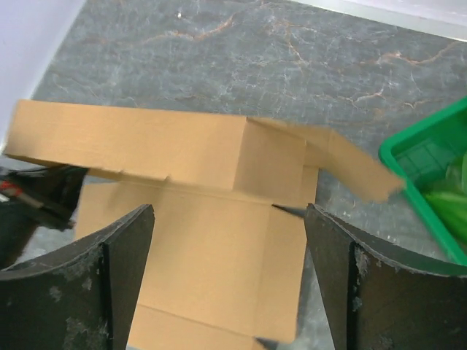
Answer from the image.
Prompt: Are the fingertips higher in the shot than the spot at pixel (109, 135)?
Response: No.

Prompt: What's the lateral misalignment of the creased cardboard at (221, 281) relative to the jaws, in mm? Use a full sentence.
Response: Measured left/right from the fingertips, the creased cardboard at (221, 281) sits 12 mm to the left.

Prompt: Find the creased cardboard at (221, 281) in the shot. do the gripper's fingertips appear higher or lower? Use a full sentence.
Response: The gripper's fingertips are higher in the shot.

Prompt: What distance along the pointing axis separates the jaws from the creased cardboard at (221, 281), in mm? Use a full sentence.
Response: The gripper's remaining advance to be level with the creased cardboard at (221, 281) is 63 mm.

